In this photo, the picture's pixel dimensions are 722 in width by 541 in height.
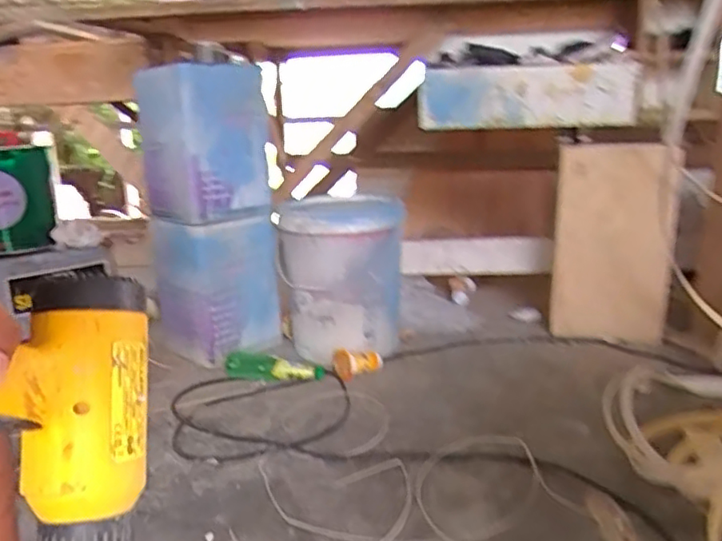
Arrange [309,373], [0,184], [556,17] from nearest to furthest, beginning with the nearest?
[0,184] < [309,373] < [556,17]

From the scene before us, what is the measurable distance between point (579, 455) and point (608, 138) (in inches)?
43.02

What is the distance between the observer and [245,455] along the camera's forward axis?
110.4 cm

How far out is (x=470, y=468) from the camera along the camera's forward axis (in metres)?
1.06

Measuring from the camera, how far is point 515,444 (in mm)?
1108

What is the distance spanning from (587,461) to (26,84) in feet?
6.59

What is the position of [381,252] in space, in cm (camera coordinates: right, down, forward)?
(4.7, -4.2, 141.6)

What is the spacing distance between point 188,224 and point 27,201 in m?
0.36

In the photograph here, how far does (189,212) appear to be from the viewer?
1462mm

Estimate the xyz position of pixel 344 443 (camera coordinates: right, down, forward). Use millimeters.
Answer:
(-32, 323, 1143)

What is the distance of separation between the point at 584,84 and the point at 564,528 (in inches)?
39.22

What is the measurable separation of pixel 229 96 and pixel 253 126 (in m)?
0.10

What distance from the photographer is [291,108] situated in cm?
263.3

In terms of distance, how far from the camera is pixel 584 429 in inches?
45.87

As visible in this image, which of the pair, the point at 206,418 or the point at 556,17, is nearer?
the point at 206,418

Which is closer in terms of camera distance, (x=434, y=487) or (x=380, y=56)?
(x=434, y=487)

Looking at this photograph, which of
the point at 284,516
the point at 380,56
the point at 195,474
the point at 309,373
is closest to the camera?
the point at 284,516

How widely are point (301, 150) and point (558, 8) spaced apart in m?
1.26

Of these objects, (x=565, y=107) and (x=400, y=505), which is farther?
(x=565, y=107)

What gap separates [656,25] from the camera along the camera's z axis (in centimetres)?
144.4

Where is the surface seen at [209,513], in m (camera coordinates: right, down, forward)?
(-0.232, 0.373, 0.934)

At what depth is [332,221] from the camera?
1404 millimetres

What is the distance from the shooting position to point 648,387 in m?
1.35
